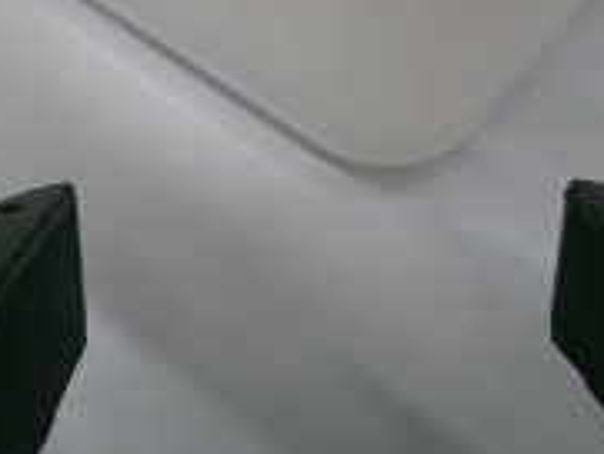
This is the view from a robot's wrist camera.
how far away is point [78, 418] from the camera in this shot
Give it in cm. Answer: 12.6 cm
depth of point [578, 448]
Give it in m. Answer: 0.131 m
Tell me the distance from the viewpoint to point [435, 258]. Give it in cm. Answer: 14.8 cm
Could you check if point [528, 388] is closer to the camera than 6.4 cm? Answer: no
